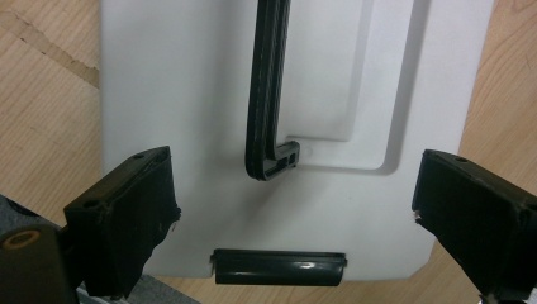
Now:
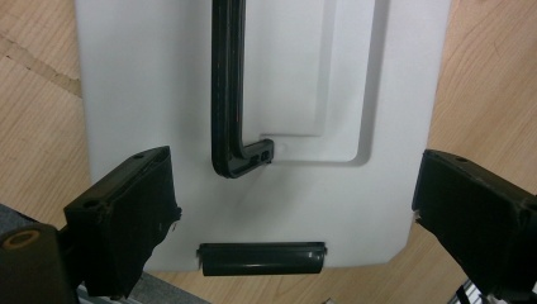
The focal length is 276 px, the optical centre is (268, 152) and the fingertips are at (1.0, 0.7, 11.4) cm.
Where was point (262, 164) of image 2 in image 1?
[288, 167]
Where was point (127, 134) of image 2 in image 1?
[144, 129]
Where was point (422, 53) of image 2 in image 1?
[459, 60]
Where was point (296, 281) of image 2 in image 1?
[308, 293]
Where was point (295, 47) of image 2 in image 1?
[329, 47]
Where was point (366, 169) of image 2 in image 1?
[393, 178]
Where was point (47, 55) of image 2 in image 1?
[64, 40]
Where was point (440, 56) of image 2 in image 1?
[477, 63]
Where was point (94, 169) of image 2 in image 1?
[104, 163]
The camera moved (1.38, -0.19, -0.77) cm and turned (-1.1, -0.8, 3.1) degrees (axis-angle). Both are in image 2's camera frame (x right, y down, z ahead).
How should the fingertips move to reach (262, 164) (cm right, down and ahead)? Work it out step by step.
Match in image 1: (288, 167)
Lens distortion: small
Corrected for the turn = (288, 167) rotated by (1.1, 0.8, -3.1) degrees = (292, 160)
Parallax in x = 292 - 262 = 30 px
Pixels from centre = 292 - 268 = 24 px
Depth = (focal length × move right - pixels from centre × move ahead) / parallax = (276 × 1.38 - 24 × (-0.77)) / 30 = (380.88 - (-18.48)) / 30 = 399.36 / 30 = 13.3 cm
Right of the camera = (x - centre x) × depth / focal length = (262 - 268) × 13.3 / 276 = -0.3 cm
Down from the camera = (y - centre y) × depth / focal length = (164 - 152) × 13.3 / 276 = 0.6 cm
Offset = (right, down, depth) - fingertips = (-0.3, 0.6, 13.3) - (1.0, 0.7, 11.4) = (-1.3, -0.1, 1.9) cm
Is that point where the fingertips would close? no
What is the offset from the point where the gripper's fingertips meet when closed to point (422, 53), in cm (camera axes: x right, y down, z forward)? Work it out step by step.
Match in image 1: (459, 60)
Lens distortion: small
Corrected for the turn = (459, 60) rotated by (1.1, 0.8, -3.1) degrees = (461, 43)
Parallax in x = 461 - 422 = 39 px
Pixels from centre = 461 - 268 = 193 px
Depth = (focal length × move right - pixels from centre × move ahead) / parallax = (276 × 1.38 - 193 × (-0.77)) / 39 = (380.88 - (-148.61)) / 39 = 529.49 / 39 = 13.6 cm
Right of the camera = (x - centre x) × depth / focal length = (422 - 268) × 13.6 / 276 = 7.6 cm
Down from the camera = (y - centre y) × depth / focal length = (53 - 152) × 13.6 / 276 = -4.9 cm
Offset = (right, down, depth) - fingertips = (7.6, -4.9, 13.6) - (1.0, 0.7, 11.4) = (6.6, -5.6, 2.2) cm
Is that point where the fingertips would close? no
